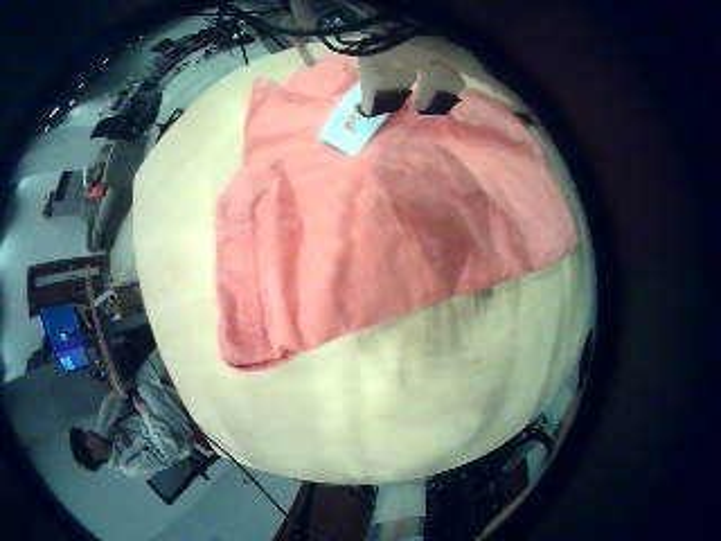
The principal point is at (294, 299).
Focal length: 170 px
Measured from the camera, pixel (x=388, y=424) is 143 mm away.
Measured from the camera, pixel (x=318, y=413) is 172 mm away.
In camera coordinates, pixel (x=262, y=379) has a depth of 191 mm.
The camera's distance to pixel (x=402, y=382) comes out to 133 mm.
